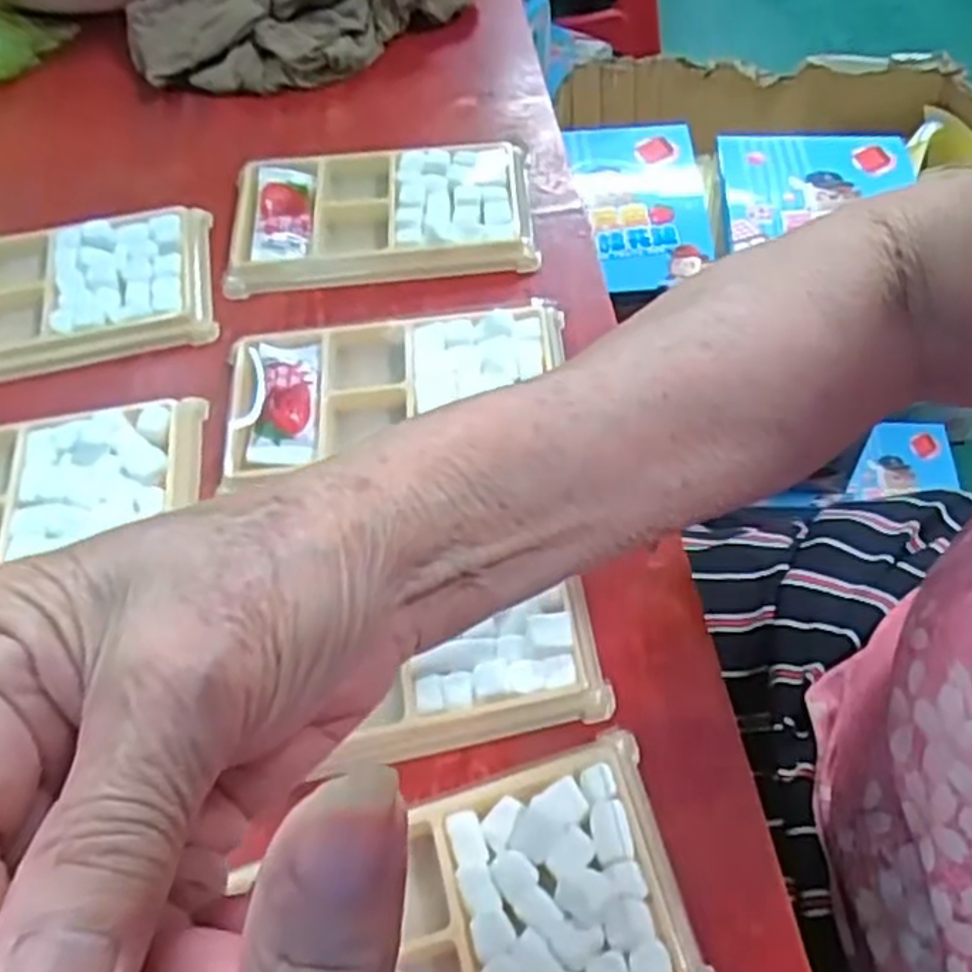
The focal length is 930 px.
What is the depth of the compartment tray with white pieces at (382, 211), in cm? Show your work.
Edge pixels: (232, 231), (528, 205)
Physical size ≈ 13.8 cm
Size in the image = √((528 − 232)² + (231 − 205)²) = 297 px
Depth = focal length × physical size / size in the image = 930 × 13.8 / 297 = 43.2 cm
